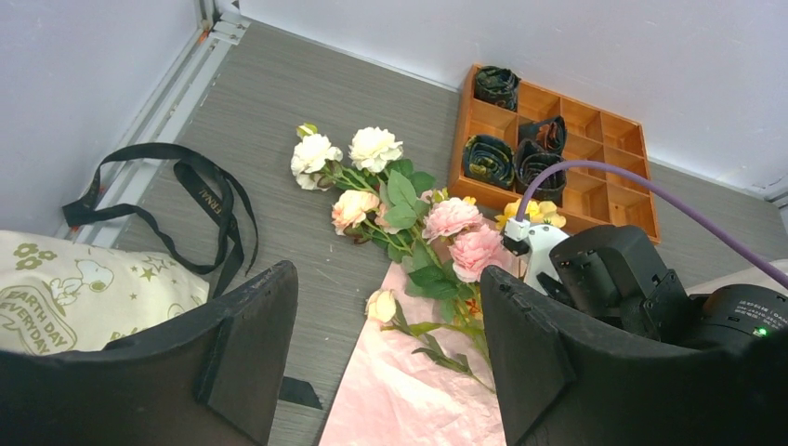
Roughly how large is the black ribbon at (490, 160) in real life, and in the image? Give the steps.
True size ≈ 8.2 cm
Opposite edges: (463, 151), (512, 167)
Apparent size = √((512 - 463)² + (167 - 151)²) = 52 px
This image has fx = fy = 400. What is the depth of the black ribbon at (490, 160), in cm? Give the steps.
Depth = focal length × true size / apparent size = 400 × 8.2 / 52 = 63.1 cm
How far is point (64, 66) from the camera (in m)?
0.439
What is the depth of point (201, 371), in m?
0.076
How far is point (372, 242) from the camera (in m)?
0.556
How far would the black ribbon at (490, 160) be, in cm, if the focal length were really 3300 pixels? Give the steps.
Depth = focal length × true size / apparent size = 3300 × 8.2 / 52 = 520.4 cm
